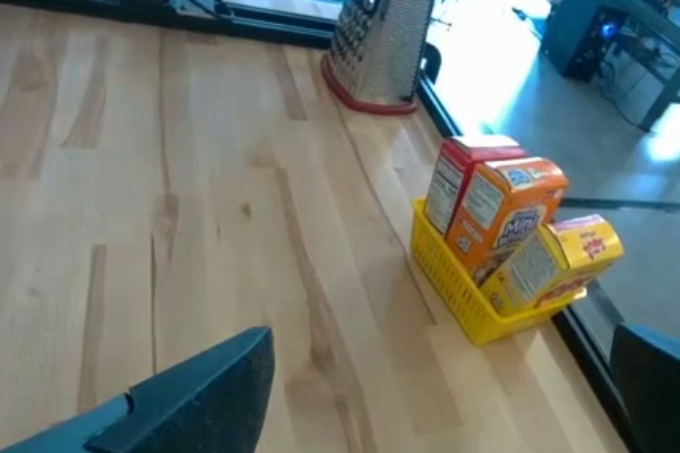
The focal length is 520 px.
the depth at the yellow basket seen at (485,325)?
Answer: Approx. 43.7 cm.
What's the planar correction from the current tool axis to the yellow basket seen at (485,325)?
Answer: Right by 5.6 cm / down by 14.7 cm.
